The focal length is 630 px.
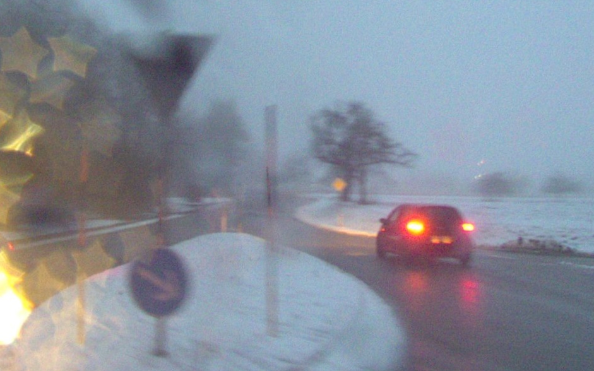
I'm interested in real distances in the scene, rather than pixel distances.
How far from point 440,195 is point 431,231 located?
838 millimetres

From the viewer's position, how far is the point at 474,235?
14.1 metres

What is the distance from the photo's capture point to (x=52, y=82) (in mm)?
47355

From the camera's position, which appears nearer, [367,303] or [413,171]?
[367,303]

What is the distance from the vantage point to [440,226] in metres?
14.1

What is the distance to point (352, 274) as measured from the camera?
46.9 ft

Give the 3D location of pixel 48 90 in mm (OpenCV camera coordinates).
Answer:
(-18910, -7020, 46949)

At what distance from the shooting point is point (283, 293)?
9.24m

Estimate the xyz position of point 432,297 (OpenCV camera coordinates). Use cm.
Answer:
(222, 180, 1047)

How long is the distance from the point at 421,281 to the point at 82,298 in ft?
21.9

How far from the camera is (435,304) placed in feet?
32.1

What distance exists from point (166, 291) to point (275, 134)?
4311 millimetres

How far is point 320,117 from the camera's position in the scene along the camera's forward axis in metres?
51.2

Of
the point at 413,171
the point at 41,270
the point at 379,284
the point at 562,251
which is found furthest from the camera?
the point at 413,171

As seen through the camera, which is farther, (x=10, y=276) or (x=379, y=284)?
(x=379, y=284)

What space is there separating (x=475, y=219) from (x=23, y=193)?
1187 inches

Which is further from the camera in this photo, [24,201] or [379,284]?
[24,201]

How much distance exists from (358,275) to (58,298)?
6.54 meters

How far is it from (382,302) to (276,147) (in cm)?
432

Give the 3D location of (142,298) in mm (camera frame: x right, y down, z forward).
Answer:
(-2261, 1593, 9048)

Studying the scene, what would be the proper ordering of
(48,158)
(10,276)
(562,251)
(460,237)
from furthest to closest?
(48,158), (562,251), (460,237), (10,276)

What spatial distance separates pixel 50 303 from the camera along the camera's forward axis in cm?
1031

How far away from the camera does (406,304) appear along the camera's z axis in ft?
32.2
